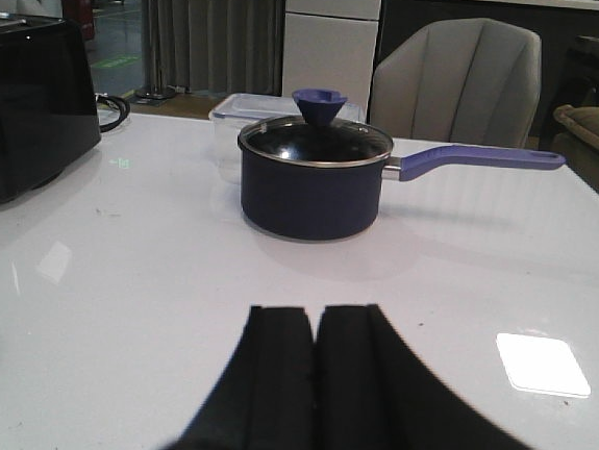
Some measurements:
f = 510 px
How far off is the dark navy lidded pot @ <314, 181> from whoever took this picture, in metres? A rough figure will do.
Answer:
0.51 m
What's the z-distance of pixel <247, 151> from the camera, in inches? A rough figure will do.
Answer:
21 in
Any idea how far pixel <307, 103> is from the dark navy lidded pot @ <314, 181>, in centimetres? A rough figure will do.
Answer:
9 cm
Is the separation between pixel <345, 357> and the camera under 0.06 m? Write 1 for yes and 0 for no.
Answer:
0
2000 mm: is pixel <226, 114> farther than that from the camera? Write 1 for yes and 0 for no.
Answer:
0
